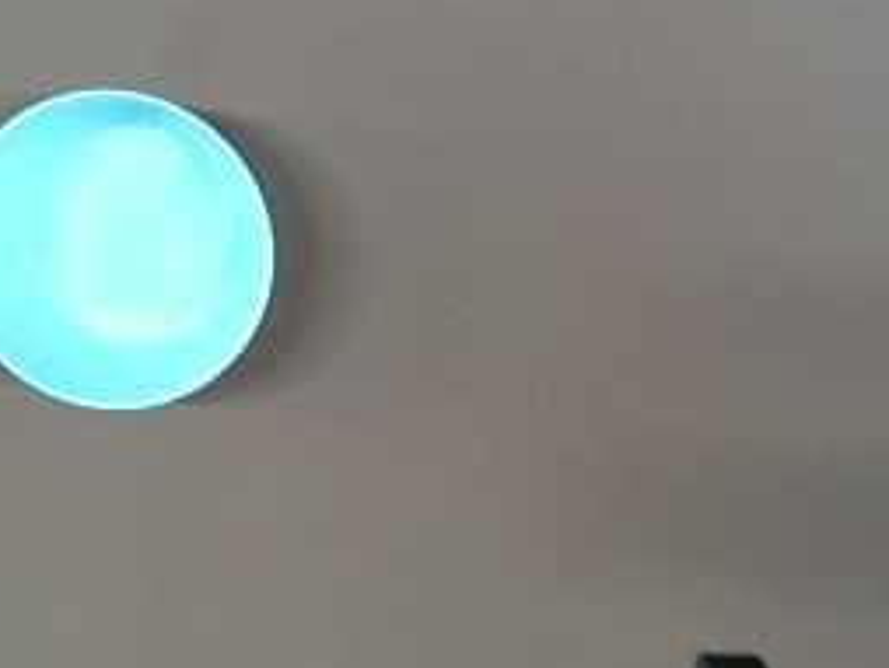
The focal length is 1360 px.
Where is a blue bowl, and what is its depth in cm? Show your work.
Location: (113, 222)
Endpoints: (112, 92), (112, 407)
Apparent span = 407 - 92 = 315 px
Real span: about 11.9 cm
Distance from the camera = focal length * real span / apparent span = 1360 * 11.9 / 315 = 51.4 cm
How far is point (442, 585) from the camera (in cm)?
55.5
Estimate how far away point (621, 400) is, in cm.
54.0
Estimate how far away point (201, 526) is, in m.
0.556
